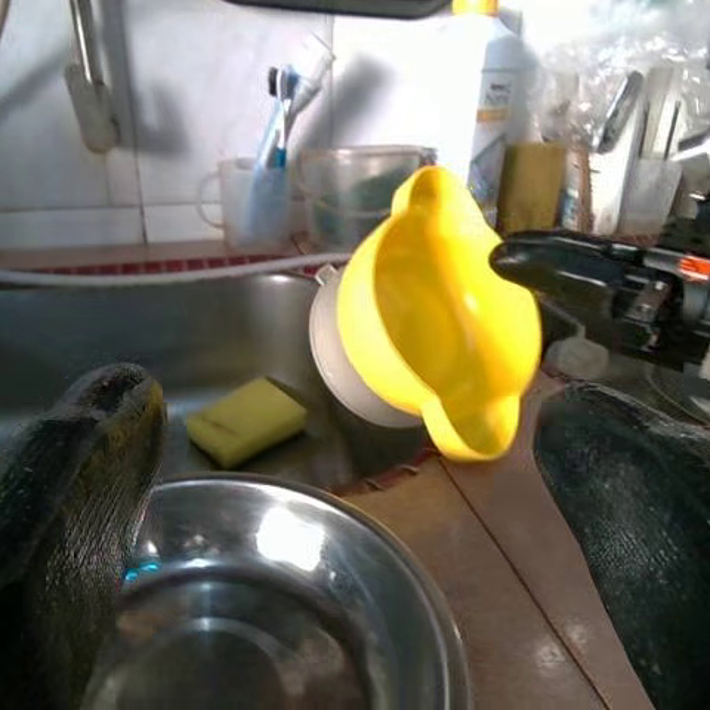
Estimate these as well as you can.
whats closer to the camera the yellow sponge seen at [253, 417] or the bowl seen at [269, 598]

bowl

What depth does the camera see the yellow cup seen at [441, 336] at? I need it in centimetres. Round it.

33

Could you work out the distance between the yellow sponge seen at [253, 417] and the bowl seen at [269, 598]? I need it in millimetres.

333

